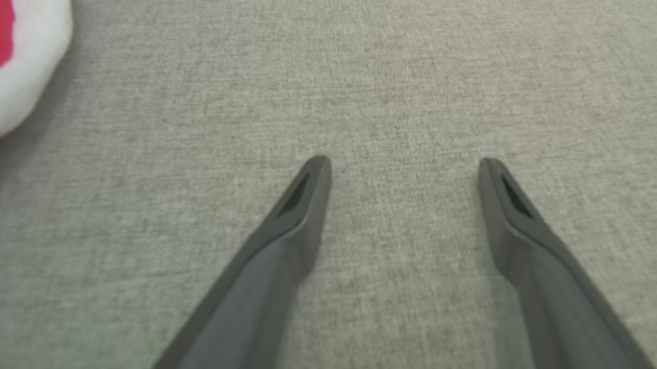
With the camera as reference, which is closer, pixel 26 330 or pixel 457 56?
pixel 26 330

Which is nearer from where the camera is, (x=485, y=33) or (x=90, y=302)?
(x=90, y=302)

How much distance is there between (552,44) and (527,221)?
0.097 m

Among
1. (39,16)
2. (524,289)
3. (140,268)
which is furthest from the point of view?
(39,16)

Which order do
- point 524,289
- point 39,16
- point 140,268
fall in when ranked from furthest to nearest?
point 39,16 → point 140,268 → point 524,289

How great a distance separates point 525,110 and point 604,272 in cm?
5.5

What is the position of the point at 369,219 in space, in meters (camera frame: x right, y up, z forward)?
(0.011, -0.009, 0.095)

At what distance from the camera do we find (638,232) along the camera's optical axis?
0.290 ft

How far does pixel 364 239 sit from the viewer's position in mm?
93

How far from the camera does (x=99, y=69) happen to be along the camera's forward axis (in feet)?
0.425

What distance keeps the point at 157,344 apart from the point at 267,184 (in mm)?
42

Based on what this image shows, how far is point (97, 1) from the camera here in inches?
6.06

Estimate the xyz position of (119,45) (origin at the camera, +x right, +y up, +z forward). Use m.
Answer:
(-0.073, 0.049, 0.137)

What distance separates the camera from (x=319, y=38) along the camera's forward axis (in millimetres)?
136

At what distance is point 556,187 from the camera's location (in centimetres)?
9.7

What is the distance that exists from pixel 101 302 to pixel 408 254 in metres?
0.069

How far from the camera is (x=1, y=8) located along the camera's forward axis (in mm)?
125

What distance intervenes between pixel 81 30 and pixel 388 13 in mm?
115

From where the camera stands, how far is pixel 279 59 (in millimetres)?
129

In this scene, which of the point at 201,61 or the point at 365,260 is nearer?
the point at 365,260

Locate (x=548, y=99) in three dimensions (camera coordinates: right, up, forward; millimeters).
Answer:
(76, 29, 115)

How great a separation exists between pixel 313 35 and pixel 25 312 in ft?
0.370

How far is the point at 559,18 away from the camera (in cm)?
14.1
